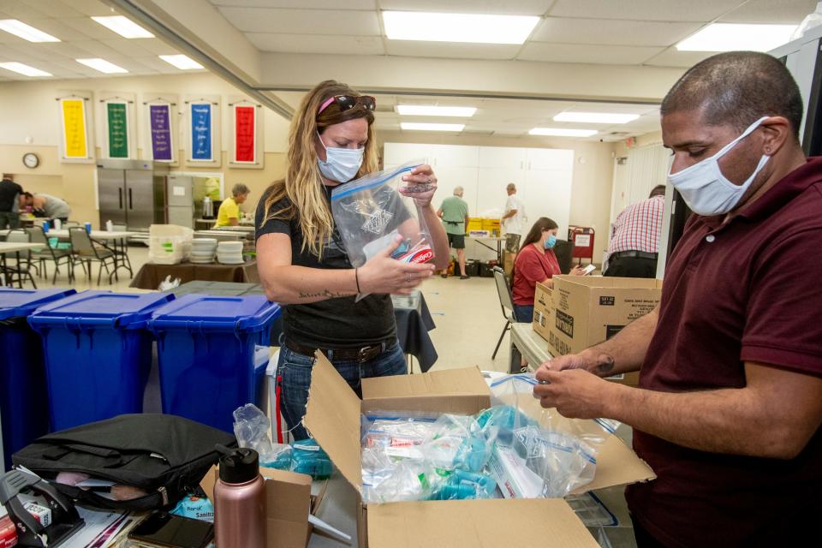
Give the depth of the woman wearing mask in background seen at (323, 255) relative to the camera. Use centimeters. 139.7 centimeters
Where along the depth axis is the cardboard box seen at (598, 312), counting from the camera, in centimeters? 180.6 centimeters
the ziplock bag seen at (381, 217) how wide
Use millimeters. 273 millimeters
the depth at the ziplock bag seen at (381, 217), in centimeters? 131.6 centimeters
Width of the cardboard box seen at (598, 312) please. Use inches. 16.4 inches
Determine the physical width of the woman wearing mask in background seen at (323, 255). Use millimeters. 464 millimeters
